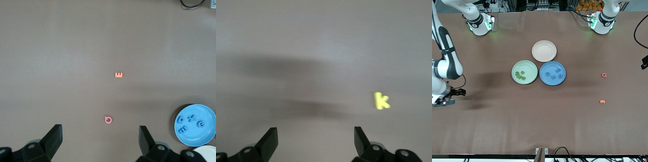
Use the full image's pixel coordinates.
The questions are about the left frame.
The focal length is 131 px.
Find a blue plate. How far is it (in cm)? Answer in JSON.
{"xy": [203, 135], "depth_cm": 61.6}
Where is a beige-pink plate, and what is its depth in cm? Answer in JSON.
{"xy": [207, 153], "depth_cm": 62.3}
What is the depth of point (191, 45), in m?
0.593
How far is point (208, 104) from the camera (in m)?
0.612
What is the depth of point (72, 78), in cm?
59.5
